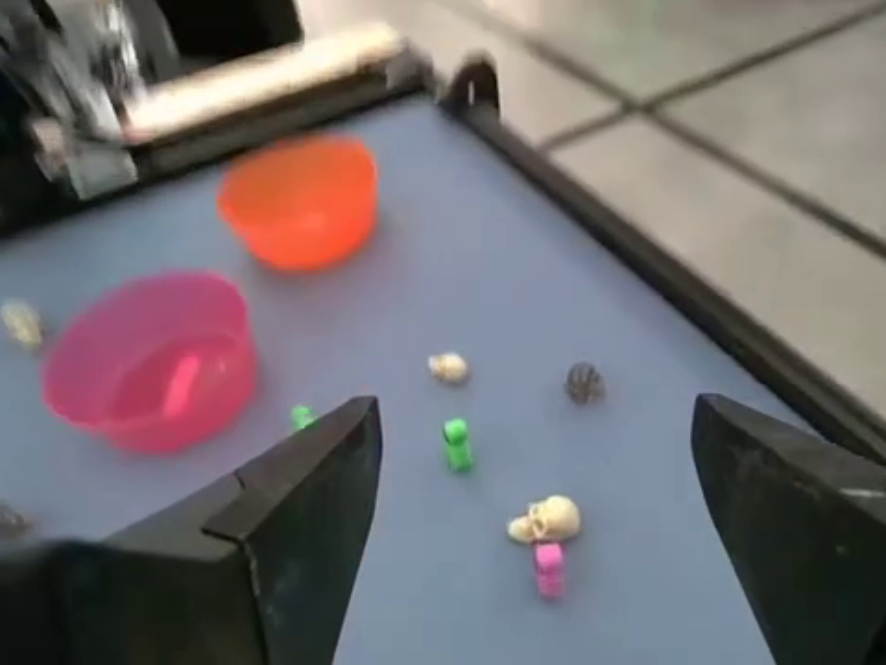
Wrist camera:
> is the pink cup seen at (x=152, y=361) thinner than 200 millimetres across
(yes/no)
Yes
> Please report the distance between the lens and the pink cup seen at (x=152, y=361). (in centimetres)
The depth is 39.0 centimetres.
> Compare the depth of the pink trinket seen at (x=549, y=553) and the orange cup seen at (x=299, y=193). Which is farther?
I'd go with the orange cup.
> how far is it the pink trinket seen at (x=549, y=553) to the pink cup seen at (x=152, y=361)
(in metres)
They're about 0.284 metres apart.
